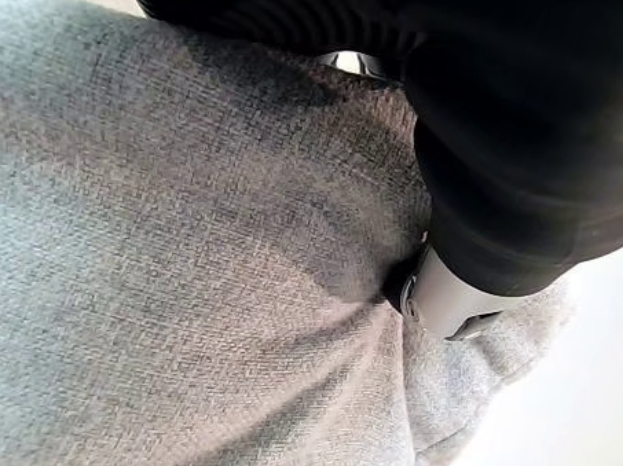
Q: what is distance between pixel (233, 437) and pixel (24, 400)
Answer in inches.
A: 1.5 inches.
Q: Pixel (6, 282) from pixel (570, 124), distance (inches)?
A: 3.4 inches.
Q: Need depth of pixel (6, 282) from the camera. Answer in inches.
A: 3.0 inches.
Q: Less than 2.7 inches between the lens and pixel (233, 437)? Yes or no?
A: No.
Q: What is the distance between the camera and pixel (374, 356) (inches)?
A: 4.0 inches.
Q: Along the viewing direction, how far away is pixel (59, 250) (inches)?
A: 2.9 inches.
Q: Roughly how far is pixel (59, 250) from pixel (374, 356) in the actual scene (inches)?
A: 2.7 inches.
